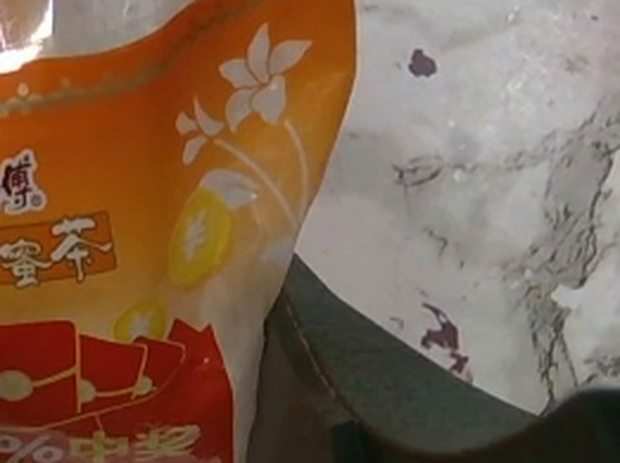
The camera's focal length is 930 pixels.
The surface at (464, 20) lies at roughly 11.1 inches from the camera.
Relative to the camera, the surface at (274, 91) sits at a depth of 3.8 inches.
Relative to the surface at (169, 212), the surface at (357, 297) is further back by 6.8 inches.
